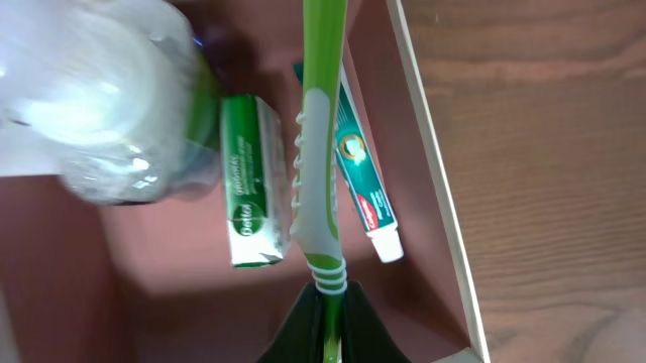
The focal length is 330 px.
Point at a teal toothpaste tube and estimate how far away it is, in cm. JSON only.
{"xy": [355, 162], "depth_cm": 20.6}
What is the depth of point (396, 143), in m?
0.183
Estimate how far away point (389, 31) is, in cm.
14.9
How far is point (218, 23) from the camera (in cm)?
21.8
